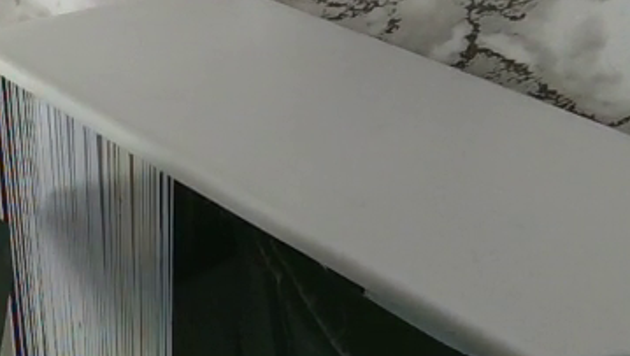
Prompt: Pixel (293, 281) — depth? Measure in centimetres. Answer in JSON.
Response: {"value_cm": 10.9}

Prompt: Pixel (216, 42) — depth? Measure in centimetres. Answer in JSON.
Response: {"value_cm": 14.4}

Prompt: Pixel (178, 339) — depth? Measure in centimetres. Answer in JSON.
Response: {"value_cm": 14.7}

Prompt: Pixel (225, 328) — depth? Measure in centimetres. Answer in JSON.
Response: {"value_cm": 15.8}

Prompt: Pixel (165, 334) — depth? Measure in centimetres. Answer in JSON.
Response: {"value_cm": 14.6}

